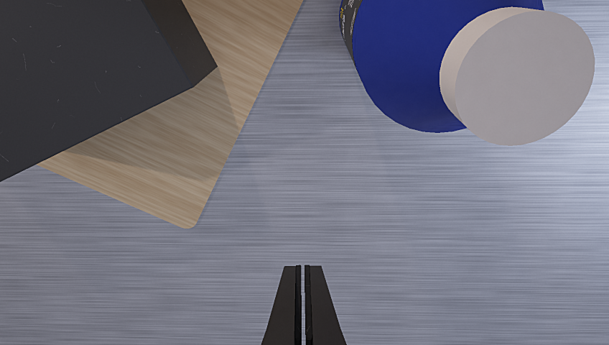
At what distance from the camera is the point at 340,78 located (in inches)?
11.04

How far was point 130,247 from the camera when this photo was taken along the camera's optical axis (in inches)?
13.62

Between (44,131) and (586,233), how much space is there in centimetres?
39.2

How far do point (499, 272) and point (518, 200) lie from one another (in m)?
0.069

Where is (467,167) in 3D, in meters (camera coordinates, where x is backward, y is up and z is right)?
(-0.306, 0.004, 0.122)

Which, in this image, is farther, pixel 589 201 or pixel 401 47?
pixel 589 201

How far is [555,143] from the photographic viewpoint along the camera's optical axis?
0.970 ft

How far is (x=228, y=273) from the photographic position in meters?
0.354

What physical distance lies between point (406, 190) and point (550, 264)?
143 mm

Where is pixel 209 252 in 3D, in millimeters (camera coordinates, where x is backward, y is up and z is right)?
(-346, -68, -80)

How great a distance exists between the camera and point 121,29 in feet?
0.692

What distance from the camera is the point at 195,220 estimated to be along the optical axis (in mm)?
331

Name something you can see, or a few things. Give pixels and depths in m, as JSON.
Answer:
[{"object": "bottle", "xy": [482, 69], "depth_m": 0.090}, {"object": "box", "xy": [88, 70], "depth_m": 0.220}]

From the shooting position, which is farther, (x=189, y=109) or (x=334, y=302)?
(x=334, y=302)

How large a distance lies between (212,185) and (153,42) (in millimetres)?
130

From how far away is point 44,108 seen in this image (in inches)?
9.07

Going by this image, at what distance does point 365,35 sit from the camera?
139 mm
